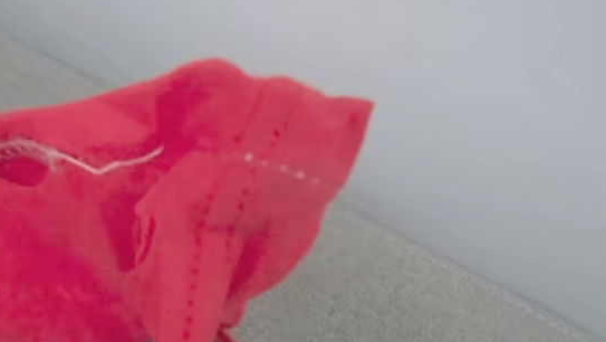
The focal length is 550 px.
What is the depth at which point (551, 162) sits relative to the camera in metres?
0.42

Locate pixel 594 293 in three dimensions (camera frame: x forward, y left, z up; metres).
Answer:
(0.498, -0.227, -0.100)

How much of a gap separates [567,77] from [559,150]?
0.06 meters

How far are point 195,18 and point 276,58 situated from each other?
0.06 m

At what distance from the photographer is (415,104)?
1.356 ft

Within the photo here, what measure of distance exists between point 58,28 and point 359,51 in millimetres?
249

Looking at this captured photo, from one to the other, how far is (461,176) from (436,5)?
0.476 ft

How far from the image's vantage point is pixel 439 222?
49.5 cm

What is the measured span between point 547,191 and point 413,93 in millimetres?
121

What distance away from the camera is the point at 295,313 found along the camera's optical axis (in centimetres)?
28.1

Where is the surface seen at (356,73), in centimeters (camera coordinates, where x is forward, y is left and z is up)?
(40.6, -3.3, 6.4)

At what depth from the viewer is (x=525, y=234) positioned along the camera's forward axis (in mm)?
476

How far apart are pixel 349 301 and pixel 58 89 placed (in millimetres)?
213

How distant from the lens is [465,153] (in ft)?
1.43

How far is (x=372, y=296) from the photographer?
300 mm

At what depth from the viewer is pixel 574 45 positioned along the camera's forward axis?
0.35 meters

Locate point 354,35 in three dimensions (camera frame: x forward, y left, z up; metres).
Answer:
(0.384, -0.029, 0.084)

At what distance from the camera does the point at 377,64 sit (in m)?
0.40
